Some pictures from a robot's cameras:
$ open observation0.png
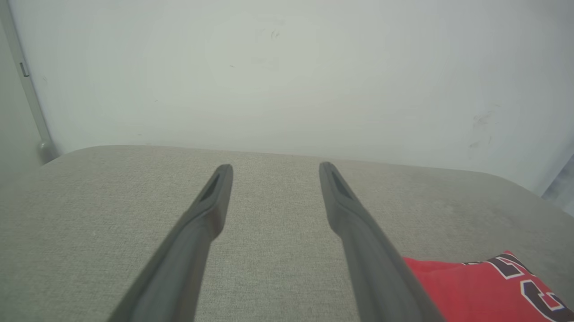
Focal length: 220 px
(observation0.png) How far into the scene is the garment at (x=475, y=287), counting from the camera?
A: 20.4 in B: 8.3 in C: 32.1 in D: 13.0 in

B

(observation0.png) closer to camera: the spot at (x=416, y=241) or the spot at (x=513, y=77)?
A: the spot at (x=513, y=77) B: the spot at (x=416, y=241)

B

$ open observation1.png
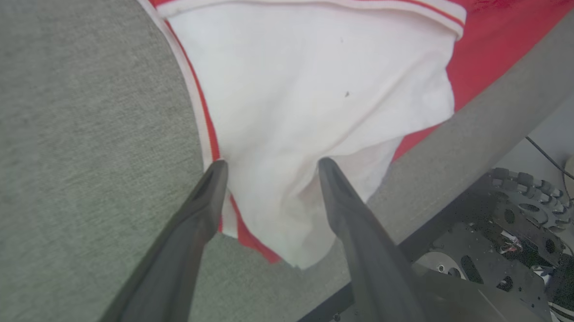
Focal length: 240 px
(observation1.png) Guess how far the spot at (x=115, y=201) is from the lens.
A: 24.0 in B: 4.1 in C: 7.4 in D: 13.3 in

B

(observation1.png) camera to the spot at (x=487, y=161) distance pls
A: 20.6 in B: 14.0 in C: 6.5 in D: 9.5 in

C

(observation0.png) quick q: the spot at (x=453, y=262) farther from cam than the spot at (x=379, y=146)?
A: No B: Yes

A

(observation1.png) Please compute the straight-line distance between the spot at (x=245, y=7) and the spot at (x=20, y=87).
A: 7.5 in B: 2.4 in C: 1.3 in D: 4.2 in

D

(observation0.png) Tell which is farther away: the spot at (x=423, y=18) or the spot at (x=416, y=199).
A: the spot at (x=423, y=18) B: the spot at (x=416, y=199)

A

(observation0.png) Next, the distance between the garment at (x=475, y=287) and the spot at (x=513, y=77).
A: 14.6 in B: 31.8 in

B

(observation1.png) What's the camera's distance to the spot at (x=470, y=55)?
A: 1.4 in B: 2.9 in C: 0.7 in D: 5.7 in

D

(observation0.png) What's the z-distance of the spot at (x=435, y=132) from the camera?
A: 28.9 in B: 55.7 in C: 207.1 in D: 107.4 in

A

